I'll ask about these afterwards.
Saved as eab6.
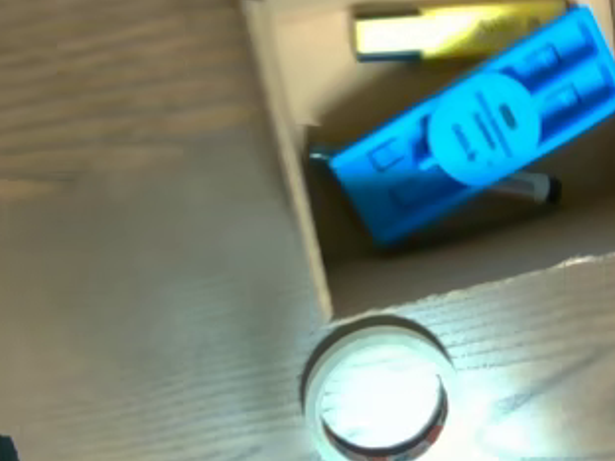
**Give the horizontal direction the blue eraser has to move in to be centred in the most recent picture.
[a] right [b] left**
[b] left

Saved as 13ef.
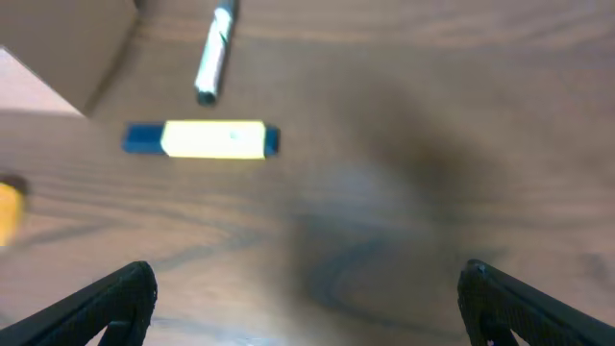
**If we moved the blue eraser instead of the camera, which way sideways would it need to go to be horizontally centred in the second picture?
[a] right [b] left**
[a] right

